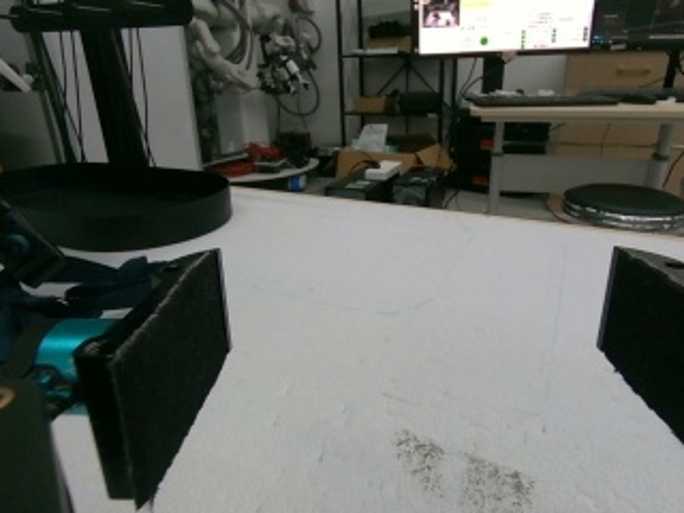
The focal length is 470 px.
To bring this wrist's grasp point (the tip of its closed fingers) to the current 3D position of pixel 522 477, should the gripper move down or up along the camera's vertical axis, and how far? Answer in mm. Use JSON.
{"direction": "down", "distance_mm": 70}

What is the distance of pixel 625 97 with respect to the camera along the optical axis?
1411 mm

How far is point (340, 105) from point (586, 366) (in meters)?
3.040

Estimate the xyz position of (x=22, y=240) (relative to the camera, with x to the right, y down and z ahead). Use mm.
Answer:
(-183, -9, 273)

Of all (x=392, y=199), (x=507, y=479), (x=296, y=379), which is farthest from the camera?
(x=392, y=199)

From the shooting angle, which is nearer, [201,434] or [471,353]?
[201,434]

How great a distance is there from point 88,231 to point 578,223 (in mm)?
1182

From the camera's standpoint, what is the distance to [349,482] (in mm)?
160

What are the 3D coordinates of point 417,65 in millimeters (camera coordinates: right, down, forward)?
(509, -1279, 3075)

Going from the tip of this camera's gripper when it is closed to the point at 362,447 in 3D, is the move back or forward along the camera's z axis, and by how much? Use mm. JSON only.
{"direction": "forward", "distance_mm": 62}

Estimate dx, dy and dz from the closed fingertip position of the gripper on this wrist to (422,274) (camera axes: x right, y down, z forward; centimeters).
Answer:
(4.0, 0.6, 20.1)

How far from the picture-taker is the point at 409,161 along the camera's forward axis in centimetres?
256.5

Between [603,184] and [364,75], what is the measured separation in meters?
2.241

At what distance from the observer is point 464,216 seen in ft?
1.387

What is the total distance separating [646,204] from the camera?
1155 millimetres

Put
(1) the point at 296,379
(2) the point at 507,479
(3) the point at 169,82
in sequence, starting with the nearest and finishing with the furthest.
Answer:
(2) the point at 507,479 < (1) the point at 296,379 < (3) the point at 169,82

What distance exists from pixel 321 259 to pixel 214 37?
259.9cm

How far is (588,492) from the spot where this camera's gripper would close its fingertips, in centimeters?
10.5

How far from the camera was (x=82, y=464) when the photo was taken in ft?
0.572

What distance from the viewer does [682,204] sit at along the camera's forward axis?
1146 mm

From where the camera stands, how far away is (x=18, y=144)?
1.771 metres

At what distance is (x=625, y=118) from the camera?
124.8cm

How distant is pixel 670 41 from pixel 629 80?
68.2 centimetres

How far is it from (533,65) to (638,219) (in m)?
2.097

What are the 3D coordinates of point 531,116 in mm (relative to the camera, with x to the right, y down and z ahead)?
(541, -400, 1297)

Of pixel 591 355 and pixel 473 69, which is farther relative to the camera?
pixel 473 69

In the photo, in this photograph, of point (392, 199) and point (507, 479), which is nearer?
point (507, 479)
